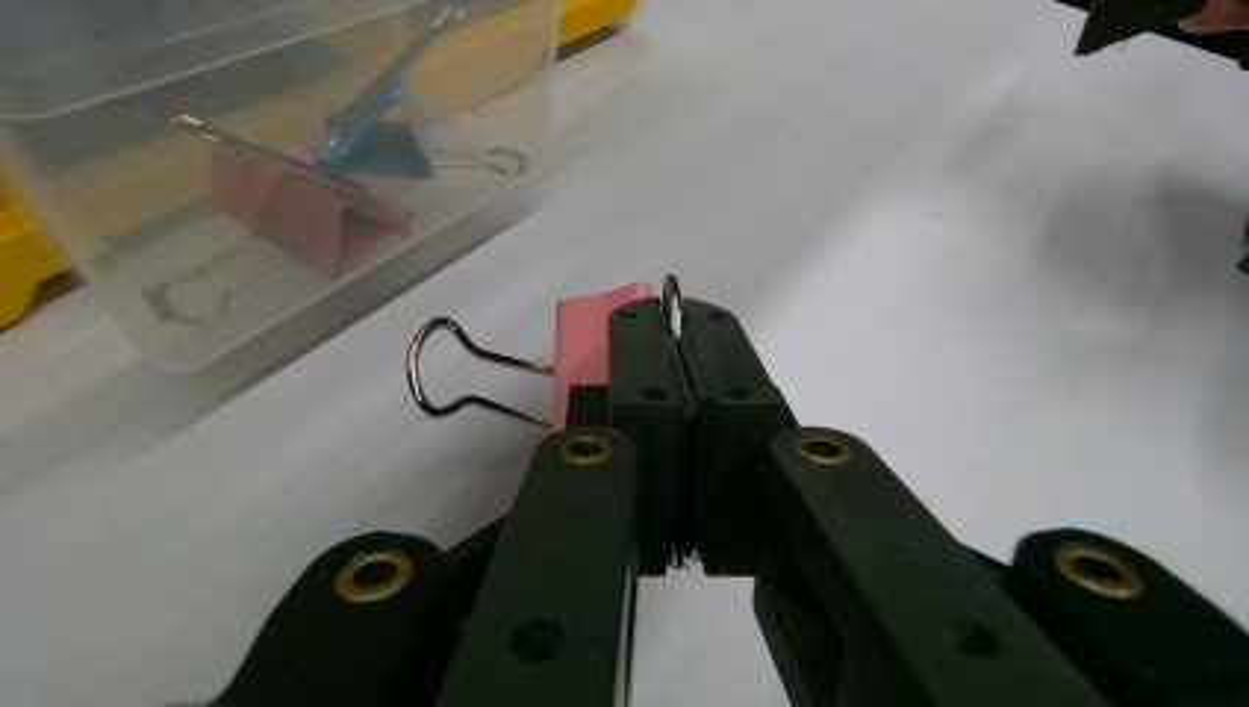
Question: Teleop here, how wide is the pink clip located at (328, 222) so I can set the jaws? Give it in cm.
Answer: 1.6 centimeters

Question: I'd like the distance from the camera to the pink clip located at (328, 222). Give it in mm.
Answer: 141 millimeters

